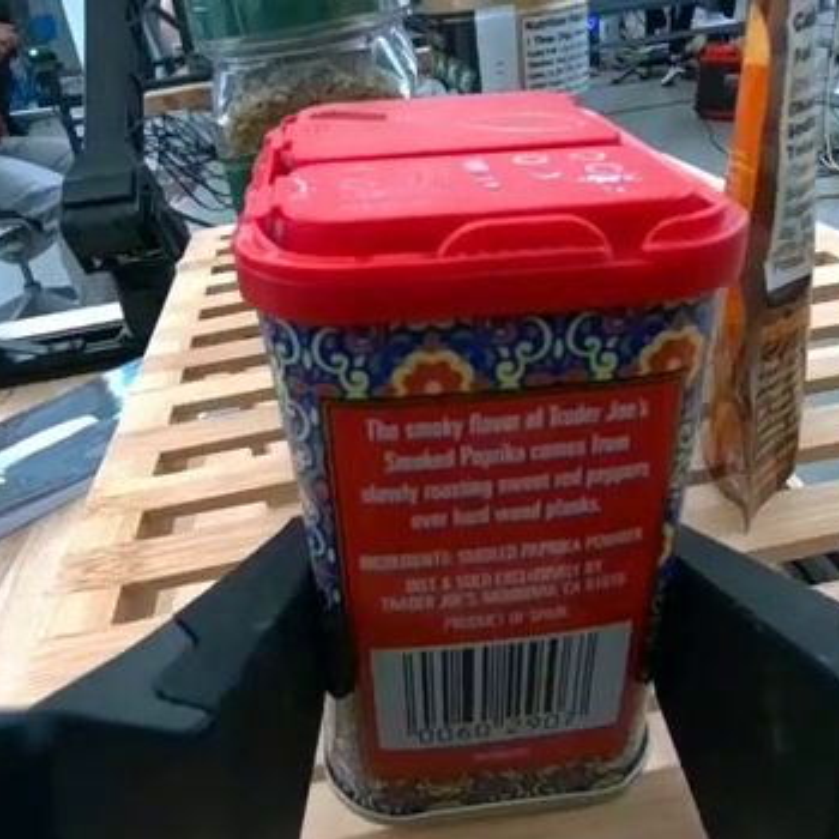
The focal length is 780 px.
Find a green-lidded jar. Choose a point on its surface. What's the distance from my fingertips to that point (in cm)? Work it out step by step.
Where the fingertips would meet: pixel (485, 563), depth ≈ 10.9 cm
Green-lidded jar: pixel (308, 51), depth ≈ 15.5 cm
Ahead = object depth - fingertip depth = 15.5 - 10.9 = 4.6 cm
Right of the fingertips ≈ -3.1 cm
Down from the fingertips ≈ -9.5 cm
Distance = sqrt(ahead^2 + right^2 + down^2) = sqrt(4.6^2 + (-3.1)^2 + (-9.5)^2) = 11.0 cm
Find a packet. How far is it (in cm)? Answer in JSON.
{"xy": [777, 133], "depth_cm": 11.5}
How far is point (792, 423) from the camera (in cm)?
15.1
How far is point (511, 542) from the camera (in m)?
0.079
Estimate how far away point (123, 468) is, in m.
0.202
